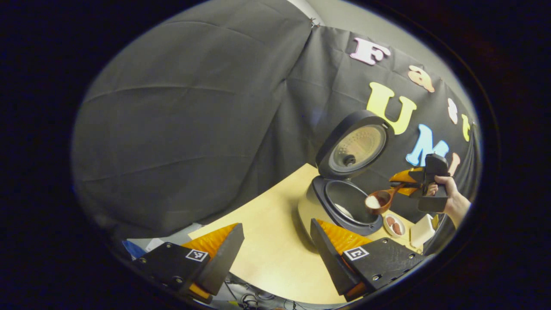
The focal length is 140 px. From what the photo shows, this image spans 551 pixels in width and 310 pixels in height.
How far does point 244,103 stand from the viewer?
2.263 ft

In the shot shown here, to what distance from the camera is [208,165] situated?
2.355ft

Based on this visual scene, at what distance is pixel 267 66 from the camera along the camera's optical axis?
0.637 meters

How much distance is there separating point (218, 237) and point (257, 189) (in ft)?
3.716

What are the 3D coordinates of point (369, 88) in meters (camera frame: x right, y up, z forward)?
(0.608, 0.537, 0.636)

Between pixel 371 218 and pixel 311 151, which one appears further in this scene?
pixel 311 151

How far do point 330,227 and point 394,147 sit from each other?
35.75 inches

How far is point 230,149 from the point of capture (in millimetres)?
787

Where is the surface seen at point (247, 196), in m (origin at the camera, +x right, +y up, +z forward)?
(-0.261, -0.359, 1.163)

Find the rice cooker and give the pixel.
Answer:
[320,211]

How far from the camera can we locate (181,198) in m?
0.654

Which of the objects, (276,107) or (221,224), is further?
(276,107)

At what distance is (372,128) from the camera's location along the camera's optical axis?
0.321 metres

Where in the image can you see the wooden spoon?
(379, 201)

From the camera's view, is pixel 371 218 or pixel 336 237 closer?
pixel 336 237

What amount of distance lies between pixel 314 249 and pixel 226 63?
0.913m

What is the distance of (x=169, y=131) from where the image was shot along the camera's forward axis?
0.453m

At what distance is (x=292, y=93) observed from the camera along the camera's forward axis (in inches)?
33.26

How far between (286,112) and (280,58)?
441 millimetres
